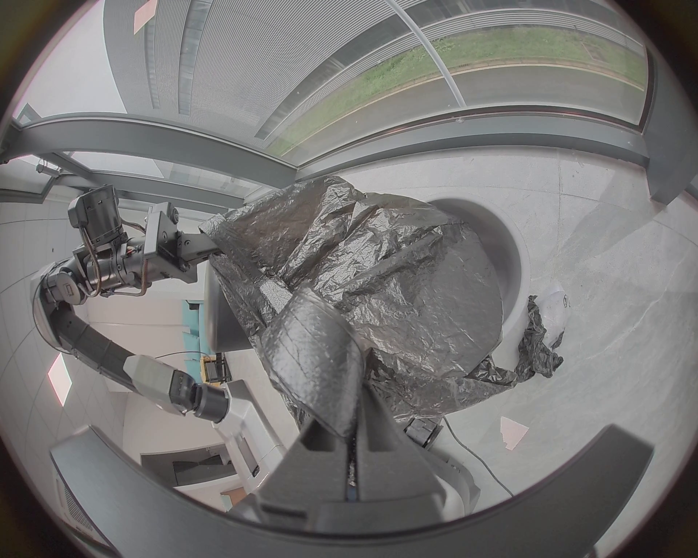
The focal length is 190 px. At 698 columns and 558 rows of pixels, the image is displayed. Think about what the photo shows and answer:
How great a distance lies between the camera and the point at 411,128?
461mm

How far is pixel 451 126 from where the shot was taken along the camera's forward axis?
1.227 ft

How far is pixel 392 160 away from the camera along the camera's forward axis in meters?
0.567

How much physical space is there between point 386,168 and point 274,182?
64.4cm

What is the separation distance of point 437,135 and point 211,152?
937 millimetres

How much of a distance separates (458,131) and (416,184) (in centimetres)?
19.1

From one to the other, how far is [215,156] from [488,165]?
106.4cm

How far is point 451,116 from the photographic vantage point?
1.203 feet

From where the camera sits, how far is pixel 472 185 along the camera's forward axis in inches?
15.33

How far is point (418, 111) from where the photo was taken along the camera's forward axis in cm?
40.8

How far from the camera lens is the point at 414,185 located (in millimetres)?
511

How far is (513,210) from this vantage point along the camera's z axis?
323mm

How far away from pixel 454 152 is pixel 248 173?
913 millimetres

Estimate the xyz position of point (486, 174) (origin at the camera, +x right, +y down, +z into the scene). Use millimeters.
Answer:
(344, -257, 360)

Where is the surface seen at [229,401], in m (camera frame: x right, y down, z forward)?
(-0.285, 0.296, 0.359)

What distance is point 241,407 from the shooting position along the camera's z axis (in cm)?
35.4

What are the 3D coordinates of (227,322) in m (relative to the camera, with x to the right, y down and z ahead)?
(-0.276, 0.100, 0.381)

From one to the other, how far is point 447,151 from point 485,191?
16.9 centimetres
